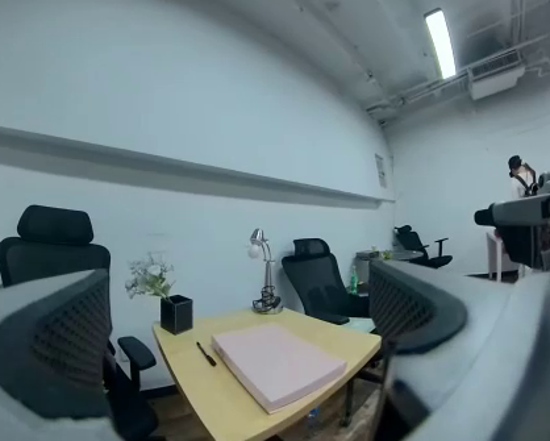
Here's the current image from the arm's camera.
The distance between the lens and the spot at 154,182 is 3.2 feet.
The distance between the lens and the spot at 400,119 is 11.1 feet.
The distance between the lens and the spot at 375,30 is 5.3 feet.
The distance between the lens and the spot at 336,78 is 7.5 feet.
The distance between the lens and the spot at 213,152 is 3.6 feet.
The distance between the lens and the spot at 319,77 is 6.7 feet.
